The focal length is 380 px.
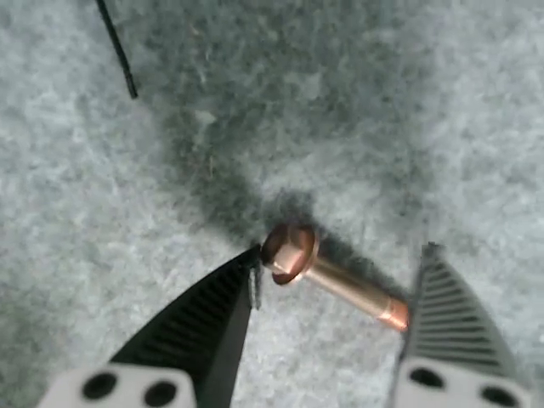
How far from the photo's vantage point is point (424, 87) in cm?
11.7

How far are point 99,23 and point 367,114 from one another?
0.258 ft

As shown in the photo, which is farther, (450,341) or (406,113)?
(406,113)

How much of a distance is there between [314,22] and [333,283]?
0.258 ft

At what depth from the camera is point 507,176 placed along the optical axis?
131 mm

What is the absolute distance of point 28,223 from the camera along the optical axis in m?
0.114

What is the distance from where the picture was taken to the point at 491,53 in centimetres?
11.7

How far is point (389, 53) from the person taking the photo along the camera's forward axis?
113 millimetres

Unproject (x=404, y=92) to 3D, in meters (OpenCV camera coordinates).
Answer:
(0.040, -0.034, 0.117)

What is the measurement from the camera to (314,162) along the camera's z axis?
0.120 meters

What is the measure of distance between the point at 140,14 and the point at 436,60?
0.085 meters

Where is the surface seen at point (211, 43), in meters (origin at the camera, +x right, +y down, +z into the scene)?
(-0.016, -0.044, 0.105)

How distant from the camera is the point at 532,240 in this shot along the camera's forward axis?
0.462 feet

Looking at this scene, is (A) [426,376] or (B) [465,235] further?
(B) [465,235]

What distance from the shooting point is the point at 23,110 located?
0.341 ft

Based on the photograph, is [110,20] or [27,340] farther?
[27,340]

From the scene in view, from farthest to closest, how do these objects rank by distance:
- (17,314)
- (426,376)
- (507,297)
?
(507,297) → (17,314) → (426,376)

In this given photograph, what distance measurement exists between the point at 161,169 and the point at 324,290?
6.5 centimetres

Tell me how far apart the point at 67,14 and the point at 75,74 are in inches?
0.57

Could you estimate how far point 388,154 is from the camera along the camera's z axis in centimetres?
12.2

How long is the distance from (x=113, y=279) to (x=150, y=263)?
13 millimetres

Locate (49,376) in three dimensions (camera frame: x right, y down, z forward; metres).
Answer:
(-0.076, 0.059, 0.132)

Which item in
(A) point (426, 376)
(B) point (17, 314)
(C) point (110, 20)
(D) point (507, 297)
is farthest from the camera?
(D) point (507, 297)
